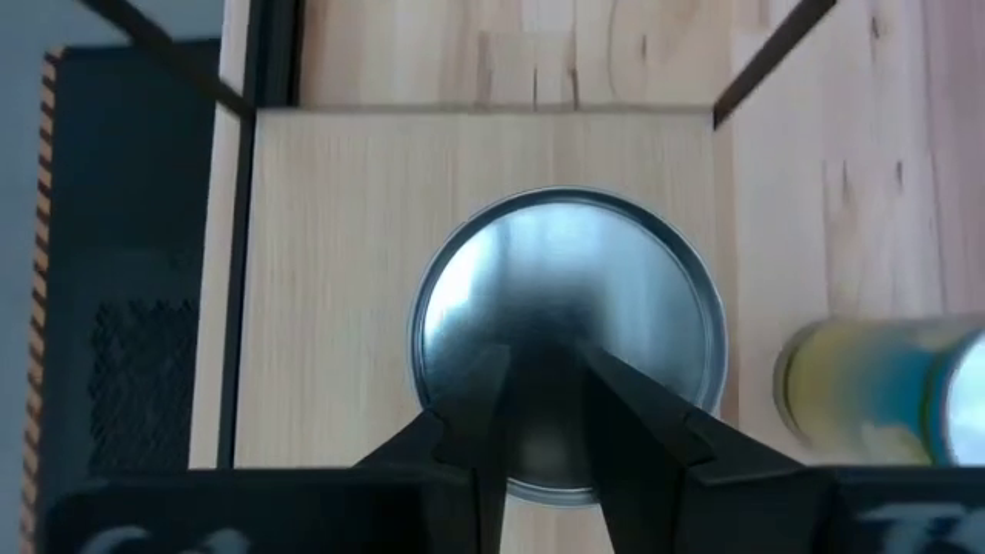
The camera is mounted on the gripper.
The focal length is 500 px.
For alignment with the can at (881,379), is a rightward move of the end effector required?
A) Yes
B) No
A
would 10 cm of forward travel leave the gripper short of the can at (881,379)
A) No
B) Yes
A
